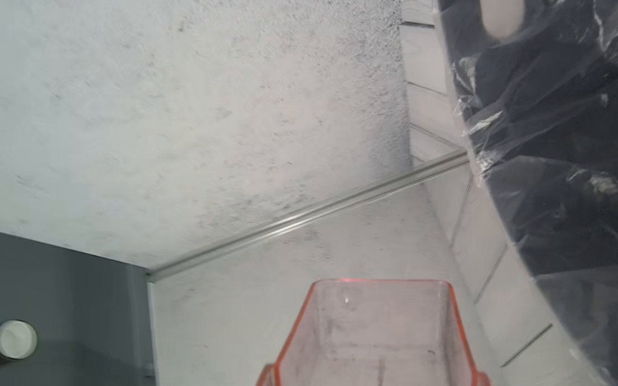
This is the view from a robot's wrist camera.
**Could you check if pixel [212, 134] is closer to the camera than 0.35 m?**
No

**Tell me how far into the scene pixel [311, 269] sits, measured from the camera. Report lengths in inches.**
About 33.4 in.

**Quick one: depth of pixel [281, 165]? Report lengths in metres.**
I'd say 0.690 m.

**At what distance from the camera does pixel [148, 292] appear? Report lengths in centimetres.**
About 94.8 cm.

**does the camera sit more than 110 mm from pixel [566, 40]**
Yes

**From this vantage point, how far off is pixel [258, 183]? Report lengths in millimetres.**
It's about 723 mm away.

